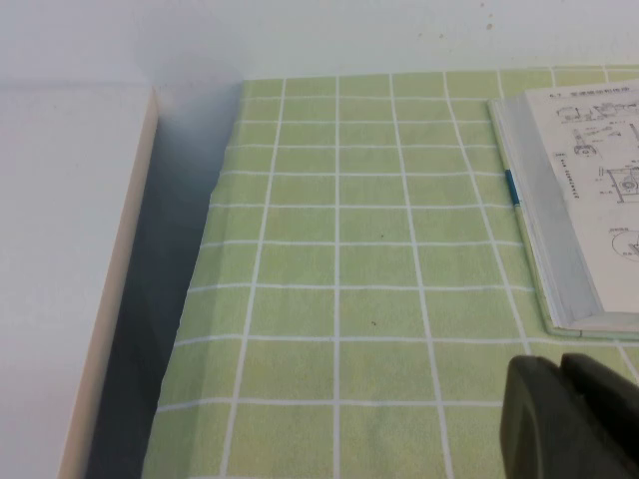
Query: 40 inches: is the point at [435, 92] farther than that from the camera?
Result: No
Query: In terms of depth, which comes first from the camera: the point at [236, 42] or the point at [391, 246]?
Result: The point at [391, 246] sits closer.
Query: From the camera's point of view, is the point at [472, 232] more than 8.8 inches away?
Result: Yes
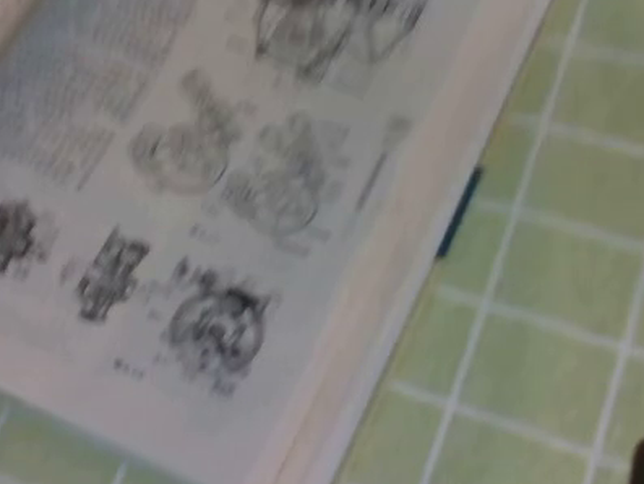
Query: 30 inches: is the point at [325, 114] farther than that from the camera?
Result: No
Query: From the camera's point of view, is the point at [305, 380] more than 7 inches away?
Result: Yes
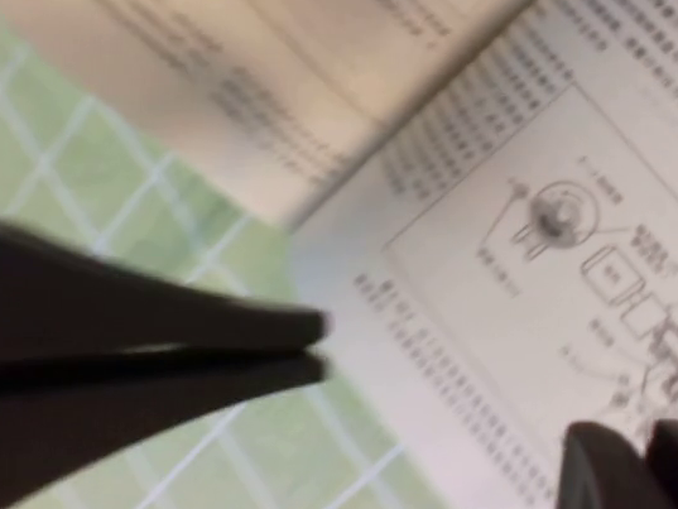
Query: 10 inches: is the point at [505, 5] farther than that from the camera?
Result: No
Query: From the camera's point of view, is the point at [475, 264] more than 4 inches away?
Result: Yes
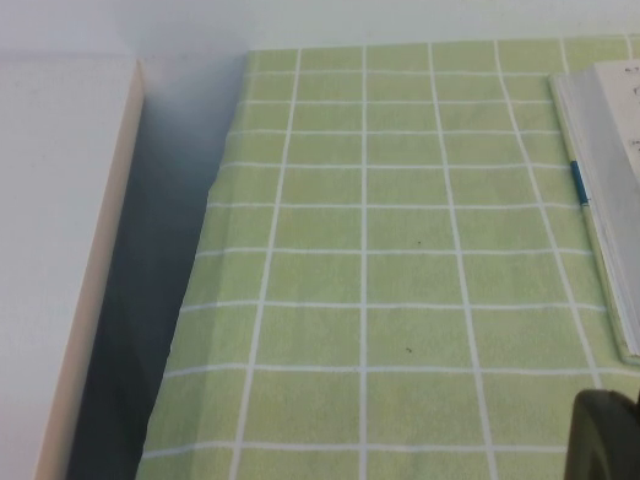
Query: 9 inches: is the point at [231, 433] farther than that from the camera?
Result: Yes
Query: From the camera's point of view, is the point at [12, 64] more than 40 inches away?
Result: No
